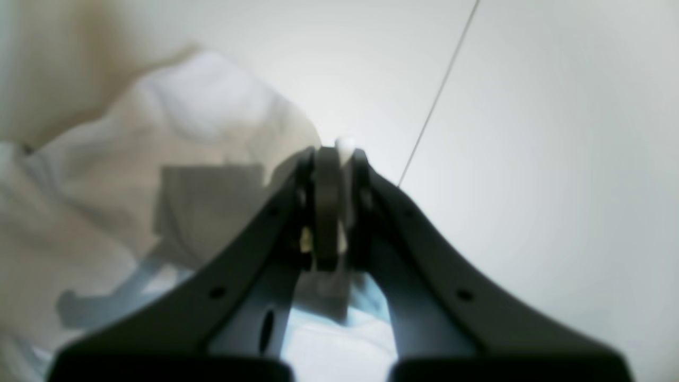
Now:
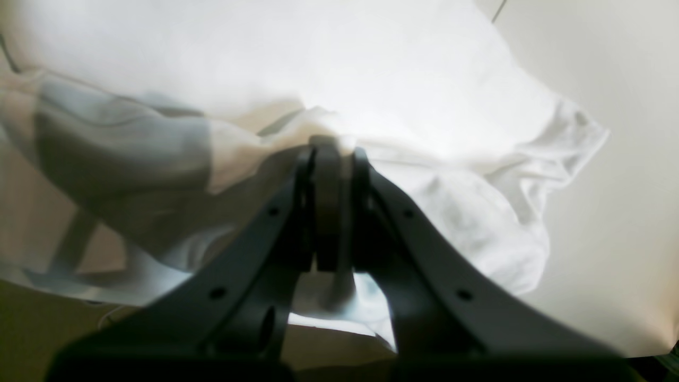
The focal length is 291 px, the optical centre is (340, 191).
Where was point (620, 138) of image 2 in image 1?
hidden
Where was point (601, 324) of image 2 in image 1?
out of view
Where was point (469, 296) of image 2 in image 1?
on the gripper
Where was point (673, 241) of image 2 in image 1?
out of view
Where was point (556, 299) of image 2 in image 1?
out of view
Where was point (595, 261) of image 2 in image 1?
out of view
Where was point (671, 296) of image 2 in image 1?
out of view
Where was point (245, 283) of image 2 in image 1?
on the gripper
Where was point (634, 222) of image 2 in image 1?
out of view
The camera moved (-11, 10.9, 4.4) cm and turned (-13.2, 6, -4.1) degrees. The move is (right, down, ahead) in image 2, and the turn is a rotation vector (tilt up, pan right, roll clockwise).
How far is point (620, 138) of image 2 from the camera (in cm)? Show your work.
Match in image 1: hidden, so can't triangulate
Depth by eye ≈ 25.4 cm
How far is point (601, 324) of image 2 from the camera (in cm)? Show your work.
Match in image 1: out of view, so can't triangulate
Depth by eye ≈ 40.1 cm
